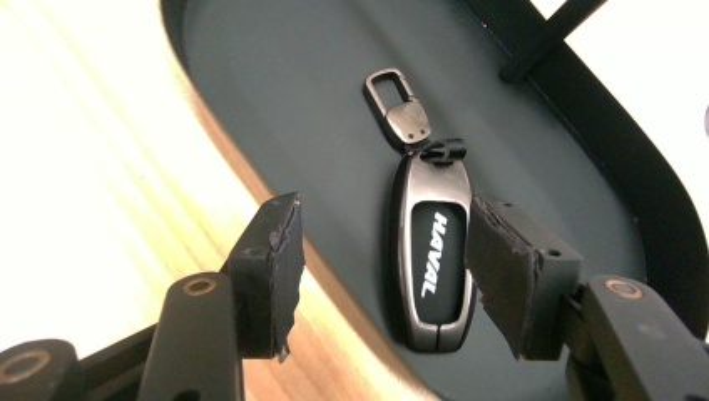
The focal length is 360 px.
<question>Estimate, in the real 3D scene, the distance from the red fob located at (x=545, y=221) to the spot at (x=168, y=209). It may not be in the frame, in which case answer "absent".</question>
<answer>absent</answer>
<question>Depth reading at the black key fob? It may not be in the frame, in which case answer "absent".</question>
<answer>0.159 m.</answer>
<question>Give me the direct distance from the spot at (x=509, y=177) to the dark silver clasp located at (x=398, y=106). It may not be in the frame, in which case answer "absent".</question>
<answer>0.068 m.</answer>
